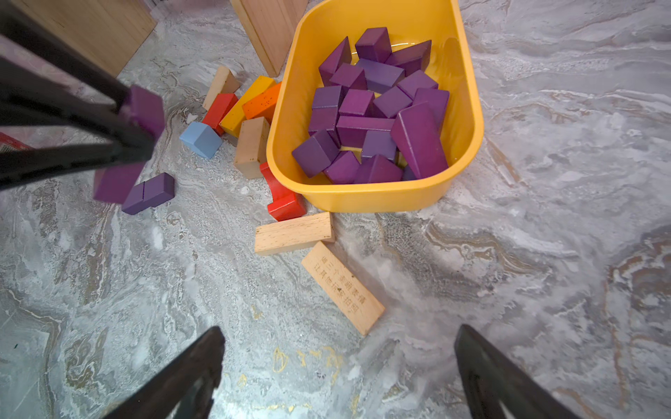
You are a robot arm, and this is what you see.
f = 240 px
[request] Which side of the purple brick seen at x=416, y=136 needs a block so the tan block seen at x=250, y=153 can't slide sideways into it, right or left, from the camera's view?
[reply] Left.
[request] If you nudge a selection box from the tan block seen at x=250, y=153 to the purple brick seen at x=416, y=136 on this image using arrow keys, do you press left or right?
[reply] Right.
